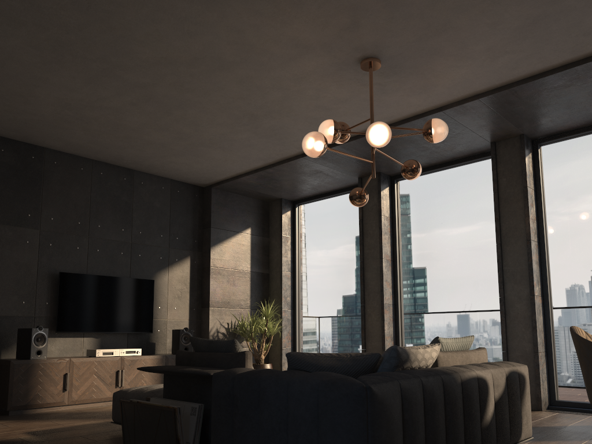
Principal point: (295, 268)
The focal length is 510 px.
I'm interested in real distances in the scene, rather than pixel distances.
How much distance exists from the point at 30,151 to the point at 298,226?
402cm

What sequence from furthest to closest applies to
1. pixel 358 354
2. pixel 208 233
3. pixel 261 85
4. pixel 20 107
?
pixel 208 233 > pixel 20 107 > pixel 261 85 > pixel 358 354

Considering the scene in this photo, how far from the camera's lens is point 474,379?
297 centimetres

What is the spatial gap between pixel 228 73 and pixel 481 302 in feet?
12.8

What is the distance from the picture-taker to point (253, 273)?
8.14 m

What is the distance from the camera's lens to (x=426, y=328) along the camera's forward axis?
261 inches

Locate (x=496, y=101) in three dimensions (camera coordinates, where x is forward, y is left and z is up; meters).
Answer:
(4.90, -1.93, 1.61)

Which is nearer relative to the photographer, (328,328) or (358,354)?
(358,354)

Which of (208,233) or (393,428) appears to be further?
(208,233)

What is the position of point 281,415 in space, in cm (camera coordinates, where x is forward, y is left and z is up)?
(254, 7, -73)

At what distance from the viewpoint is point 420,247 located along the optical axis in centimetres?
679

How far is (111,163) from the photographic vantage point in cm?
674

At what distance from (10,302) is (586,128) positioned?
21.6 ft

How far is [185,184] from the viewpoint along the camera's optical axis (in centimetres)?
759

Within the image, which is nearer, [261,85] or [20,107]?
[261,85]

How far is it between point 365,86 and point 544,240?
2707 mm

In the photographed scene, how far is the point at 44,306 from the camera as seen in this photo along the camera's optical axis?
5.98 metres

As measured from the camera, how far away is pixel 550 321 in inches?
219

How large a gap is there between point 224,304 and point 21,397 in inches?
121

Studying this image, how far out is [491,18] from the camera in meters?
3.69

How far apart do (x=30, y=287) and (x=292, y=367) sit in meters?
4.36

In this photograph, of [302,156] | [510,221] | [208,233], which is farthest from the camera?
[208,233]

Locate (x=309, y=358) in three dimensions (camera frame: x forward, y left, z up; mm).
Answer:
(2752, -70, -482)
